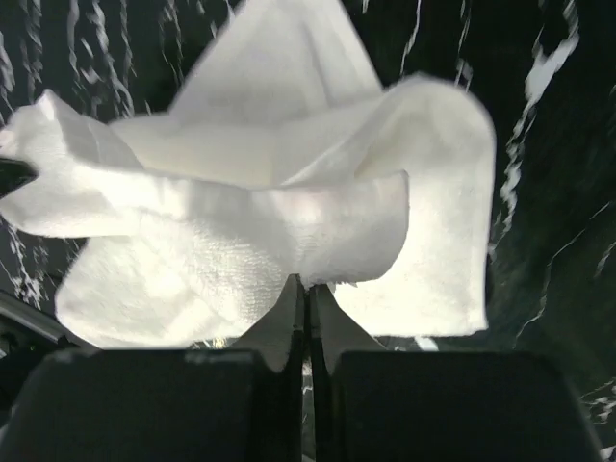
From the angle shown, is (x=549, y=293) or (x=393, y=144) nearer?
(x=393, y=144)

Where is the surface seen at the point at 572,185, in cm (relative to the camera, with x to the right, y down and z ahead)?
(13.8, -2.6, 19.7)

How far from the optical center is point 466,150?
0.201 m

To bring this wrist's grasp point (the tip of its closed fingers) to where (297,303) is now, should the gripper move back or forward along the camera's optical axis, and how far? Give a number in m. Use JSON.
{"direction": "back", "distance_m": 0.038}

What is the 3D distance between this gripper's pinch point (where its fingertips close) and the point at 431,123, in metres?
0.112

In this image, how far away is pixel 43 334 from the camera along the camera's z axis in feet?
1.634

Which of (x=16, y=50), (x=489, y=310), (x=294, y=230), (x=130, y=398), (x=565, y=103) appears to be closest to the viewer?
(x=130, y=398)

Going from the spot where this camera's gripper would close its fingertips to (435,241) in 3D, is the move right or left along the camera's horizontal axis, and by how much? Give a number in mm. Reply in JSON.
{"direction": "right", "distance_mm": 76}

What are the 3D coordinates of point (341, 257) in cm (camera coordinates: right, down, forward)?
(1.1, 0.8, 14.2)

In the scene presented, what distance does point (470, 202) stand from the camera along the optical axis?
21.2 cm

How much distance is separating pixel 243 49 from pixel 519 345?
260 millimetres

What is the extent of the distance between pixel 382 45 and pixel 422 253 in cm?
12.3

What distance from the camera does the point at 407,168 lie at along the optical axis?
0.207m

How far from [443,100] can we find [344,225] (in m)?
0.098

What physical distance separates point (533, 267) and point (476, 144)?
0.082 m

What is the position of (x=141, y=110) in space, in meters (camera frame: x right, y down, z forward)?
(-0.134, -0.099, 0.295)

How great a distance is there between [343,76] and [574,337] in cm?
20.9

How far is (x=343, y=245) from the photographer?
0.467ft

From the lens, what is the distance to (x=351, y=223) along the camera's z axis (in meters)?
0.143

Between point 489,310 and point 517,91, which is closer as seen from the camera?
point 517,91

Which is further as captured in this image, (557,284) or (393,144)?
(557,284)

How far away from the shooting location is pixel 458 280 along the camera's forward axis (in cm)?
23.1

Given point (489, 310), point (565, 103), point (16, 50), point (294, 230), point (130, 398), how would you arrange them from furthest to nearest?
1. point (16, 50)
2. point (489, 310)
3. point (565, 103)
4. point (294, 230)
5. point (130, 398)

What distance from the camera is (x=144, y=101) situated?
0.290 metres

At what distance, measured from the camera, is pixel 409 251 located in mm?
234

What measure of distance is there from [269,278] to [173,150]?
14.2cm

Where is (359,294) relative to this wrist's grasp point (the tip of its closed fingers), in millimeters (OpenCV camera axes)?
(34, 21, 108)
